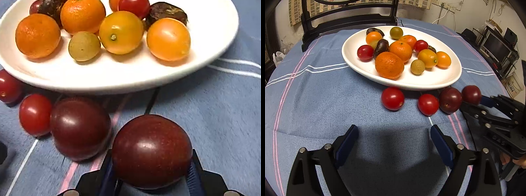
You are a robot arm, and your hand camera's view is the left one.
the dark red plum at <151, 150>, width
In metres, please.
0.038 m.
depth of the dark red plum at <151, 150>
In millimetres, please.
94 mm.
